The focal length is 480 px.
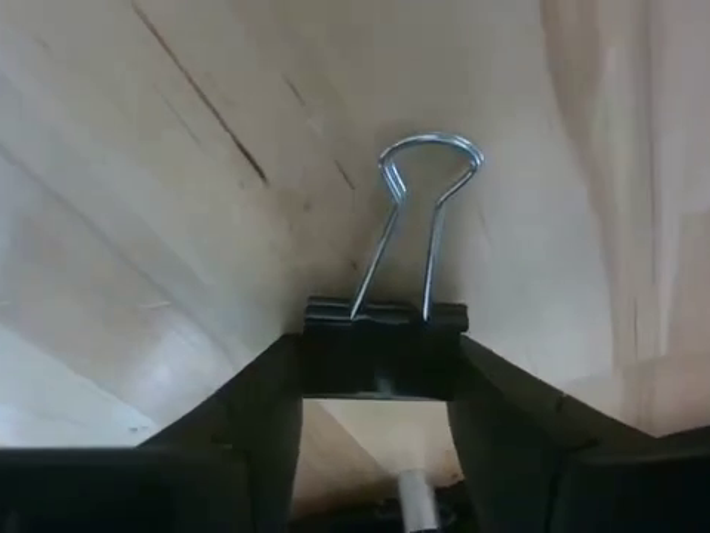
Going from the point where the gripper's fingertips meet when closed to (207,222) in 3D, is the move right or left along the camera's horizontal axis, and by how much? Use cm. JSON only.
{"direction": "left", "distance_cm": 3.1}

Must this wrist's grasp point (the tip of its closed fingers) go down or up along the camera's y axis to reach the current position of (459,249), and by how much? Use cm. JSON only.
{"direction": "up", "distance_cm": 2.3}

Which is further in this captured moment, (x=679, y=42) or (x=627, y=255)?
(x=627, y=255)

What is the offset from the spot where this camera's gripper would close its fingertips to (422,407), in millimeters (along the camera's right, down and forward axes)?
(15, 22, 30)

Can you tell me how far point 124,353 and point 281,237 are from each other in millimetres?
51

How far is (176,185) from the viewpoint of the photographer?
7.9 cm

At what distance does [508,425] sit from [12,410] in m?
0.122

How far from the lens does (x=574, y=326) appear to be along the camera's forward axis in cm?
12.0

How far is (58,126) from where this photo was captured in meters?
0.070

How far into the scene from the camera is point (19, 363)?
0.348 ft

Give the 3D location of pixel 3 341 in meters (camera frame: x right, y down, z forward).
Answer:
(-0.078, 0.016, 0.101)

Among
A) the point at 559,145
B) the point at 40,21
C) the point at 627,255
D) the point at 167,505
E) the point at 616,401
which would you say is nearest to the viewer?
the point at 167,505

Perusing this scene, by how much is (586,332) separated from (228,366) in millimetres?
89

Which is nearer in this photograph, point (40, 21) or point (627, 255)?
point (40, 21)

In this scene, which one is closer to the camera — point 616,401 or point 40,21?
point 40,21

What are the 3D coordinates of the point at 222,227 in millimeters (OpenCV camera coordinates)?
(-24, -7, 86)

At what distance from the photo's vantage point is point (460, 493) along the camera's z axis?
0.596 feet

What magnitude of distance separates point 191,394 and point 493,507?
0.258 ft

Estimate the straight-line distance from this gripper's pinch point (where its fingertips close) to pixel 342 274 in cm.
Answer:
2.2

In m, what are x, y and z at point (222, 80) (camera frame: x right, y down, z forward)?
(-0.019, -0.027, 0.068)

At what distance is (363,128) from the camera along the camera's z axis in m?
0.076

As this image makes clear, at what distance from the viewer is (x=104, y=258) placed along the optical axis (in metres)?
0.088

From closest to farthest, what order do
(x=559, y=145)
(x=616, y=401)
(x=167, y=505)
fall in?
(x=167, y=505), (x=559, y=145), (x=616, y=401)

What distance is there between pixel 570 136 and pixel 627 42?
1.5 centimetres

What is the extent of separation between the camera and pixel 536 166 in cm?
8.5

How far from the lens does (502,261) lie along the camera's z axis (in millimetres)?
101
